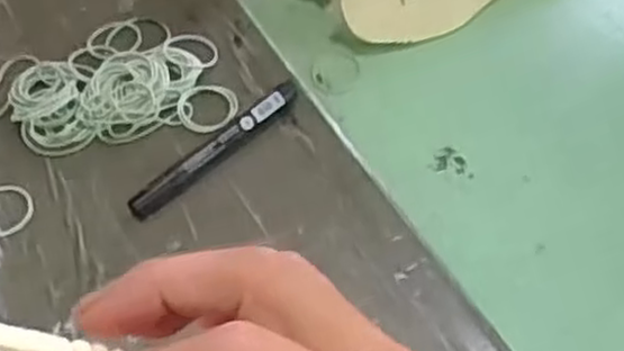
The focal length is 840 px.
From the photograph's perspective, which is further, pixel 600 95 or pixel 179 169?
pixel 600 95

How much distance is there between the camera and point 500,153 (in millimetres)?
635

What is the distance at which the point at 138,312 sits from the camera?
216 millimetres

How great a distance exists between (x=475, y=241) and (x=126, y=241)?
24.3 centimetres

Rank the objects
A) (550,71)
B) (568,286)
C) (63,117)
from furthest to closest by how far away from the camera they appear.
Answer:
(550,71)
(63,117)
(568,286)

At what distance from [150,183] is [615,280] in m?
0.321

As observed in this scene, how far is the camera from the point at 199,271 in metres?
0.213

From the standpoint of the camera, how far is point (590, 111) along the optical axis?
64.9cm

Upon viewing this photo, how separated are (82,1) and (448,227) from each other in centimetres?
34.7

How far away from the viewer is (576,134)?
0.635 meters

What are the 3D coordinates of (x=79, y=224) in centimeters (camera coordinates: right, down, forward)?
(-15.5, 3.3, 57.1)

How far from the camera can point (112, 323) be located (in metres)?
0.217

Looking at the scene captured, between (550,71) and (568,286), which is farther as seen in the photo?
(550,71)

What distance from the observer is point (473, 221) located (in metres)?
0.608

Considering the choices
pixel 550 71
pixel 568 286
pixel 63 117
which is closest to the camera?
pixel 568 286

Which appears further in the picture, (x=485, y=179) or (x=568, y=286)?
(x=485, y=179)

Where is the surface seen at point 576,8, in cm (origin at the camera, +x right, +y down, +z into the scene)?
(23.7, -15.0, 73.4)

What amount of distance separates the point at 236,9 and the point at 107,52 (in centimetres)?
10.4

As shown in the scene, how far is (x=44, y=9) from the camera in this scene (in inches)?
27.32

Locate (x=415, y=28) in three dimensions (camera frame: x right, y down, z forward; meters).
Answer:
(0.087, -0.123, 0.698)

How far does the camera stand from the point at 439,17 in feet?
2.289

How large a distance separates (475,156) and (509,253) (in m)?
0.088

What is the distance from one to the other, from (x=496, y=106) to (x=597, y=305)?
18.6cm
